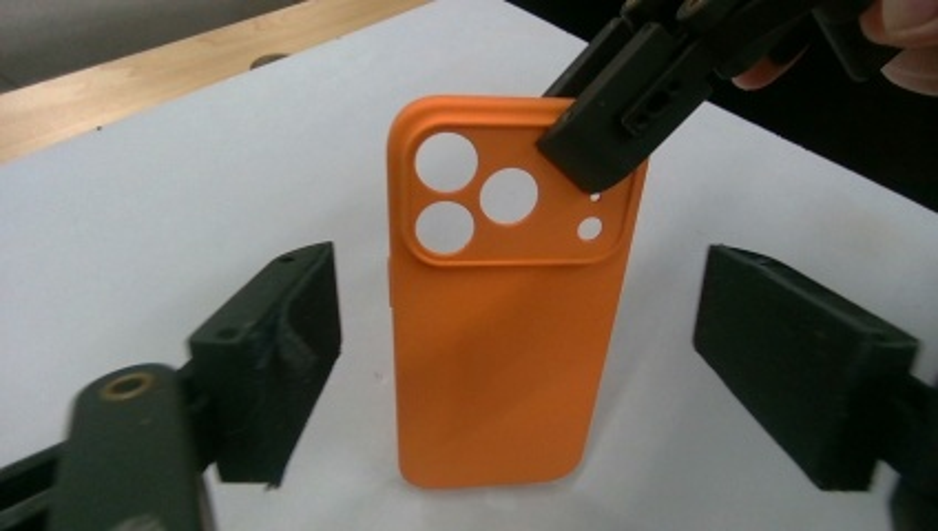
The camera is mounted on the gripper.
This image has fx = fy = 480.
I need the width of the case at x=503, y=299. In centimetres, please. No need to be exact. 7 cm
